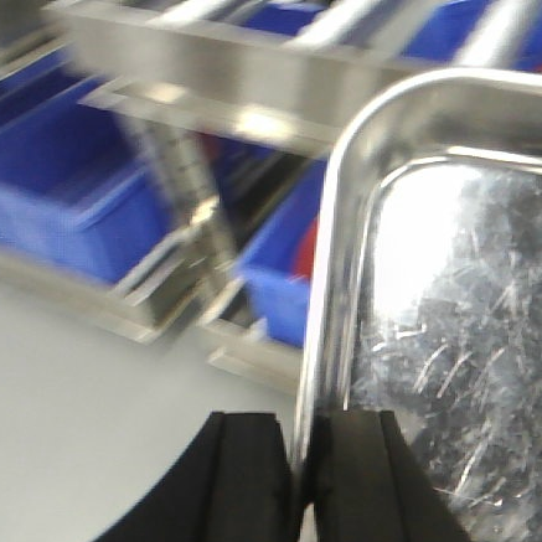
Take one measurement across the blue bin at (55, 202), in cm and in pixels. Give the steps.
True size ≈ 40.4 cm
Edge pixels: (7, 126), (104, 280)
Size in pixels = √((104 − 7)² + (280 − 126)²) = 182 px
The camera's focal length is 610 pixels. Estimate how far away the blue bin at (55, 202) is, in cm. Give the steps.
Distance from the camera = focal length × true size / size in pixels = 610 × 40.4 / 182 = 135.4 cm
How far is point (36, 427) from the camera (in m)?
1.260
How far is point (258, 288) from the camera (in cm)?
103.1
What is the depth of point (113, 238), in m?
1.176
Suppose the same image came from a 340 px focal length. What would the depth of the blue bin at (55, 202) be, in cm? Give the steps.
Distance from the camera = focal length × true size / size in pixels = 340 × 40.4 / 182 = 75.5 cm
